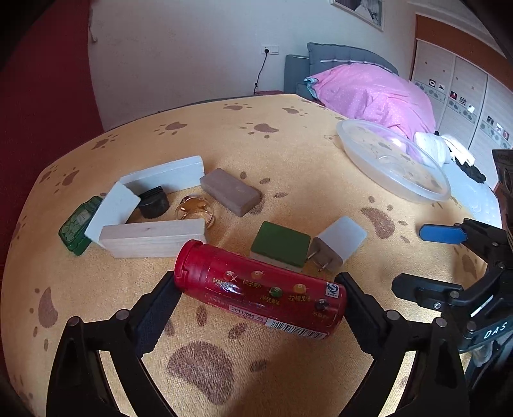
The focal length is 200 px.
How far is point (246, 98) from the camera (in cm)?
45.4
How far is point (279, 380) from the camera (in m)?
0.091
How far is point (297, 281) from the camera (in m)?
0.091
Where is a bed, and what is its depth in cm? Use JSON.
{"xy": [369, 86], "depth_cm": 94.5}
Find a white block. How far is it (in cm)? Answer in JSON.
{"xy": [167, 175], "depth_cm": 17.7}
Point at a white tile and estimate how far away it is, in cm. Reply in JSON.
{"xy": [112, 208], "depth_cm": 13.8}
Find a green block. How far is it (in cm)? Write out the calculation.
Location: (280, 245)
Edges: (256, 235), (307, 252)
Size in the image = √((307 - 256)² + (252 - 235)²) = 54 px
Real size ≈ 3.8 cm
Distance from the camera = focal length · real size / size in the image = 200 · 3.8 / 54 = 14.1 cm
